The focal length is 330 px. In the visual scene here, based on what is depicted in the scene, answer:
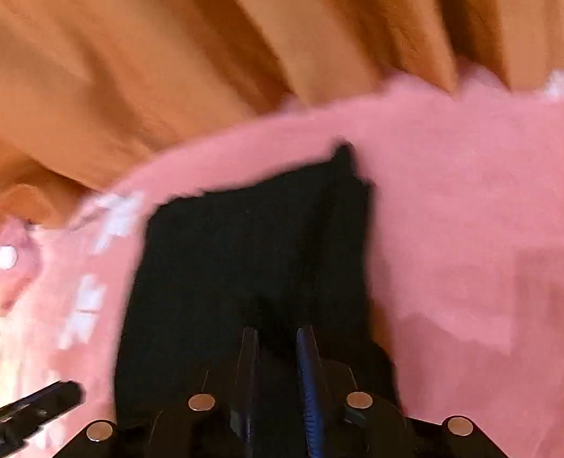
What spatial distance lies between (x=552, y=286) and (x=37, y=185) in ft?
2.21

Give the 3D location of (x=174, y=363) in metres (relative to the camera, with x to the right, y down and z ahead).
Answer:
(-0.086, 0.106, 0.241)

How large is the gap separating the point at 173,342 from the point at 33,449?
301mm

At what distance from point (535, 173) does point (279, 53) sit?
0.25 metres

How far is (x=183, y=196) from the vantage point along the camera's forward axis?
357mm

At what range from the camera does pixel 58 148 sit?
1.266 feet

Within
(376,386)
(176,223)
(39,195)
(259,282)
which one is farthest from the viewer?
(39,195)

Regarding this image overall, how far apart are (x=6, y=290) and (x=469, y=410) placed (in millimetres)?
795

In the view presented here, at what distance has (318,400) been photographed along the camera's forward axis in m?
0.08

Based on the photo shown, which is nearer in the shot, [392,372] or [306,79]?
[392,372]

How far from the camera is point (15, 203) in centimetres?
48.6

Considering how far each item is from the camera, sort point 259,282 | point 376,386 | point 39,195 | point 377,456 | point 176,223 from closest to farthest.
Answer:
1. point 377,456
2. point 376,386
3. point 259,282
4. point 176,223
5. point 39,195

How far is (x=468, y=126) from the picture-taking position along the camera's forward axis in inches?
9.81

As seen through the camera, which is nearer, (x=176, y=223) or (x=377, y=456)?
(x=377, y=456)

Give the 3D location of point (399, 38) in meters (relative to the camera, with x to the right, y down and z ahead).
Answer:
(0.116, -0.191, 0.277)

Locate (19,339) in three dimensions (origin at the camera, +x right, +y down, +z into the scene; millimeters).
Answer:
(-457, 182, 421)

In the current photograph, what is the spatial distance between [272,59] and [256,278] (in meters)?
0.24

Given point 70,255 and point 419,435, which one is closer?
point 419,435

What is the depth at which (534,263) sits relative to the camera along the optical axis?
0.562 ft

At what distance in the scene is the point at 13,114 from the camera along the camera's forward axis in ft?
1.03

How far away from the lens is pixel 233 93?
36.3 cm

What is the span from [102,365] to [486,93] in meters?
0.47

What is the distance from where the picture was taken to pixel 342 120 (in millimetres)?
317
